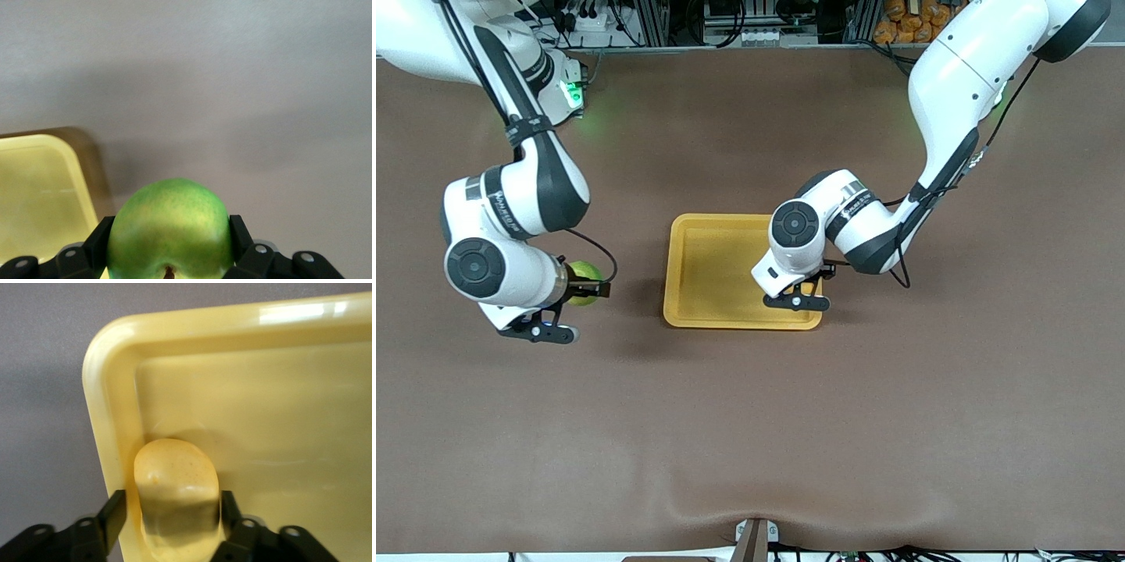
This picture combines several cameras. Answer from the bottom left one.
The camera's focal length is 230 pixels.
Is the tool tip left of the tray at 261,416?
Answer: yes
Using the camera on my hand, how far up or down is the tray at 261,416 from where I point, in inches? Round it.
Answer: up: 3 inches
In this image, is the yellow potato at 175,475 less than 0.7 inches from the tips of the fingers?
Answer: no
what is distance of the tray at 261,416 to the camera
Report lengths in inches. Round it.
Answer: approx. 6 inches
